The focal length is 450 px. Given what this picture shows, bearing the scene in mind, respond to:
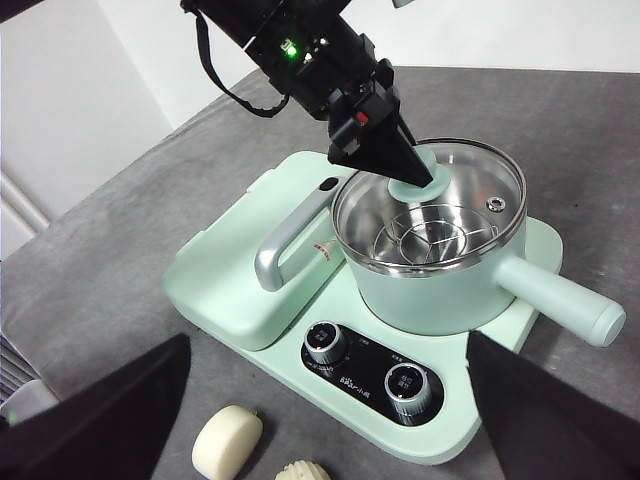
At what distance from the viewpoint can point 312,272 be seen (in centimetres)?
44.0

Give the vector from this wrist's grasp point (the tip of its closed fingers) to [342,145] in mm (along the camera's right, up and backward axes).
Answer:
(9, 94, -189)

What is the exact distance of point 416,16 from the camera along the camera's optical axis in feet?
2.60

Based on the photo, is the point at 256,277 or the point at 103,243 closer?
the point at 256,277

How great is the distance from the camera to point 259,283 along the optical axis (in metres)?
0.43

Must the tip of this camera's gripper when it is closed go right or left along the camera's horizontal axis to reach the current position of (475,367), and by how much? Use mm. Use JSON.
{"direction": "right", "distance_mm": 36}

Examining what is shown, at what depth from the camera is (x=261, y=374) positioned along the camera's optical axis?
0.47 metres

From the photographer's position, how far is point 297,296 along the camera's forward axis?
42.8 cm

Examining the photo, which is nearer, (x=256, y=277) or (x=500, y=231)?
(x=500, y=231)

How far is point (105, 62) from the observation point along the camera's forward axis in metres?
1.40

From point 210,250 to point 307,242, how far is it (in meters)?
0.12

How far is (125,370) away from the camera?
99 mm

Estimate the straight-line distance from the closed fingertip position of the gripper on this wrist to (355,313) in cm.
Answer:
30.4

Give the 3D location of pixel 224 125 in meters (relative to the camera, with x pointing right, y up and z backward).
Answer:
(-0.210, 0.230, -0.916)

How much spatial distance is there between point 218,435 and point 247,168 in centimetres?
48.1

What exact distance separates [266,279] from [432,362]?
0.537 feet

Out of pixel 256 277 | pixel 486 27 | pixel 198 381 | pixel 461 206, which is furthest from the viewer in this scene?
pixel 486 27

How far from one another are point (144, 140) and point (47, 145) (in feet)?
0.99

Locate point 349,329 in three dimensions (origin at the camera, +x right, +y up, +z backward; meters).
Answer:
(0.020, -0.083, -0.410)

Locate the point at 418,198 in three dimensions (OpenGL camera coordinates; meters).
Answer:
(0.069, 0.031, -0.342)

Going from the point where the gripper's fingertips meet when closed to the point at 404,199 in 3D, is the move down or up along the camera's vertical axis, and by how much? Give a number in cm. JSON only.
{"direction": "up", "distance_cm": 6.0}

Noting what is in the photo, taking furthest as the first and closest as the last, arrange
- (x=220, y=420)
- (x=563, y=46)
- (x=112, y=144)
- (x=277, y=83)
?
(x=112, y=144) > (x=563, y=46) > (x=220, y=420) > (x=277, y=83)

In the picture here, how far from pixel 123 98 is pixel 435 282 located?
1447 mm

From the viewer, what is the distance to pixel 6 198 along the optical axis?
4.324 ft

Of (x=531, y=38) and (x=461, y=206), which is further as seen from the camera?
(x=531, y=38)

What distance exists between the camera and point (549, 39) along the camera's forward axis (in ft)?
2.25

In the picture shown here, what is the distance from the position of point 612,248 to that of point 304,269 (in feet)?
1.01
